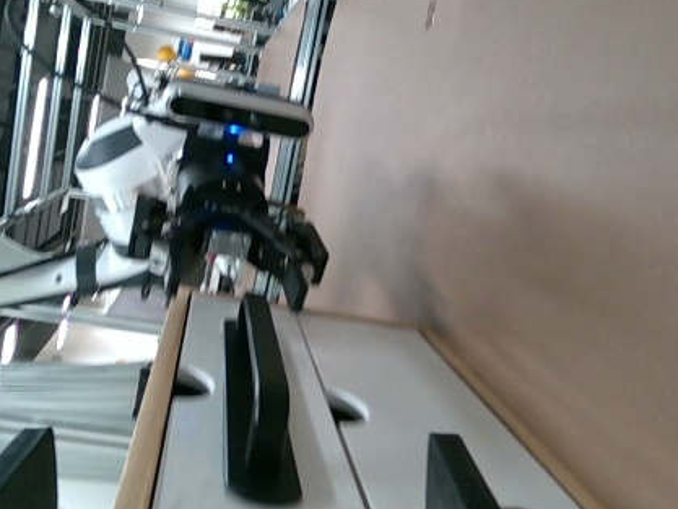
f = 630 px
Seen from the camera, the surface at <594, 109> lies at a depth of 35 centimetres.
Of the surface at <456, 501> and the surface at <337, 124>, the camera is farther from the surface at <337, 124>.
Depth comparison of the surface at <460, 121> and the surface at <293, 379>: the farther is the surface at <460, 121>.
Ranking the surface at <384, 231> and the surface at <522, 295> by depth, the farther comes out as the surface at <384, 231>.
